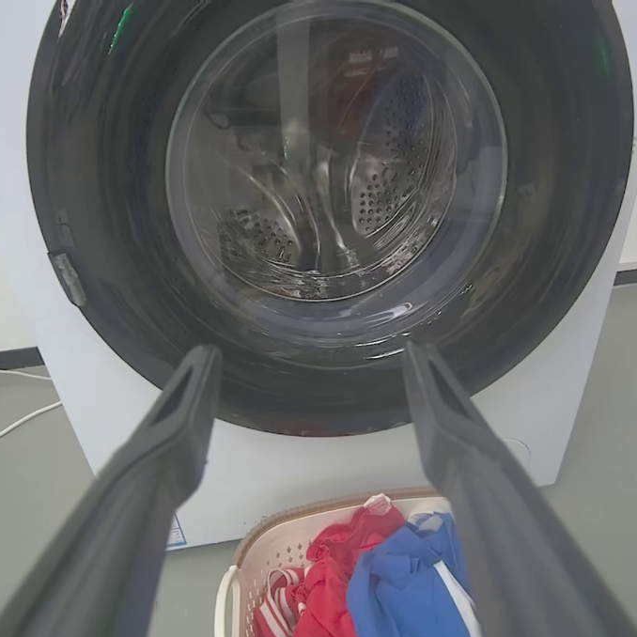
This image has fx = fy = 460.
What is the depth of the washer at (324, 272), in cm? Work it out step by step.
Physical span ≈ 60.4 cm
Edges: (9, 272), (613, 272)
Apparent span = 613 - 9 = 604 px
Distance from the camera = focal length × physical span / apparent span = 460 × 60.4 / 604 = 46.0 cm
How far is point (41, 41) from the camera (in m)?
0.307
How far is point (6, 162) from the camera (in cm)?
36.1
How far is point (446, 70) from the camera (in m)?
0.378
